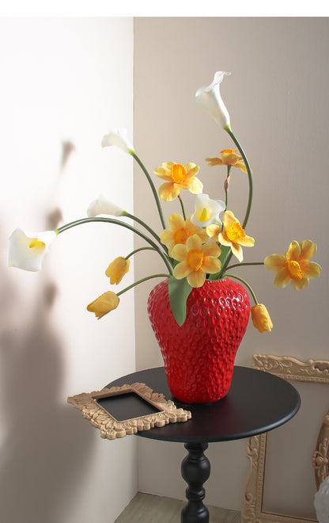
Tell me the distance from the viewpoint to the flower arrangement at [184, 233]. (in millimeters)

1627mm

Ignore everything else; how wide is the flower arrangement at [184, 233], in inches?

27.6in

